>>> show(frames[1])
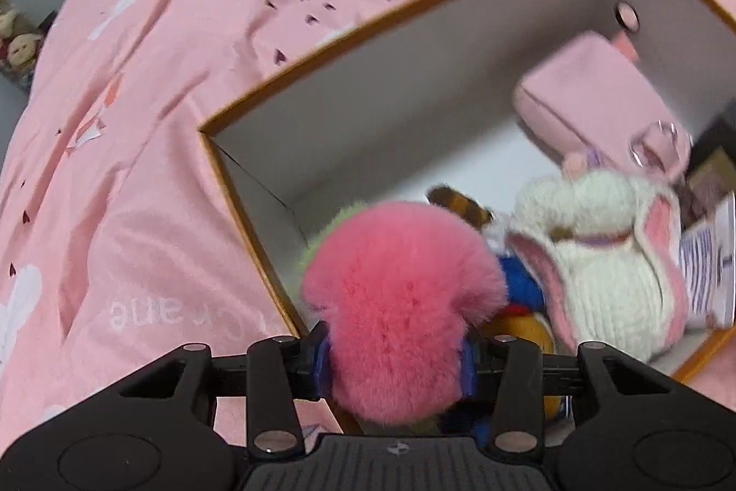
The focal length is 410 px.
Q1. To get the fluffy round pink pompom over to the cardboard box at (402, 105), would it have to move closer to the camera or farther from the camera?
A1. farther

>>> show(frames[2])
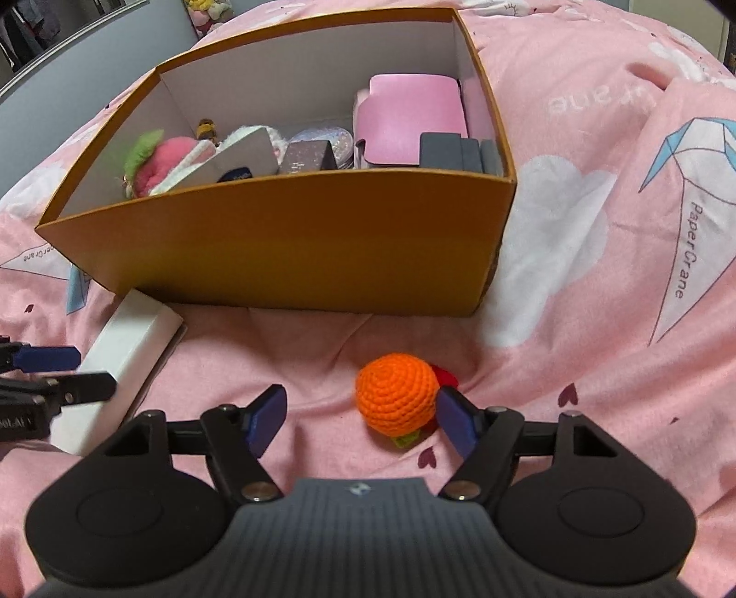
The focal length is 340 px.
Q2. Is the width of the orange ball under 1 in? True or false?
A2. false

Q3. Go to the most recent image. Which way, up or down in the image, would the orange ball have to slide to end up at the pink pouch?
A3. up

